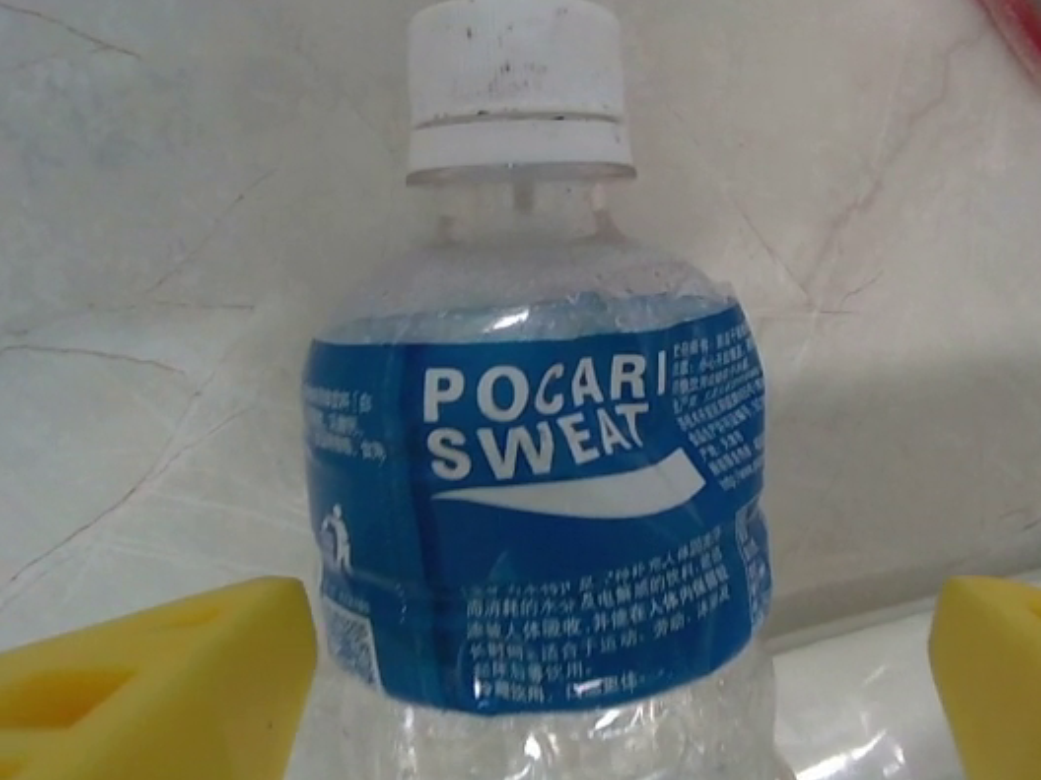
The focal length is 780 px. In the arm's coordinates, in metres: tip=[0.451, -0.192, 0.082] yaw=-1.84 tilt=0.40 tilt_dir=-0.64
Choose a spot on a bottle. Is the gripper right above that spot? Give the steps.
Bottle: pixel (533, 402)
Where the gripper would land: (622, 618)
Offset right in the picture ≈ -0.010 m
Offset up in the picture ≈ 0.027 m
Picture right, in the arm's axes = (cos(yaw), sin(yaw)) = (cos(-1.84), sin(-1.84)) = (-0.266, -0.964)
Picture up, in the arm's axes = (-sin(yaw), cos(yaw)) = (0.964, -0.266)
Move = offset right × picture right + offset up × picture up = -0.010 × (-0.266, -0.964) + 0.027 × (0.964, -0.266) = (0.029, 0.002) m
New position = tip + move = (0.451, -0.192) + (0.029, 0.002) = (0.480, -0.190) m
Distance to move = √(0.029² + 0.002²) = 0.029 m
Lined up (within 0.02 m)? 0.029 ≥ 0.02, so no
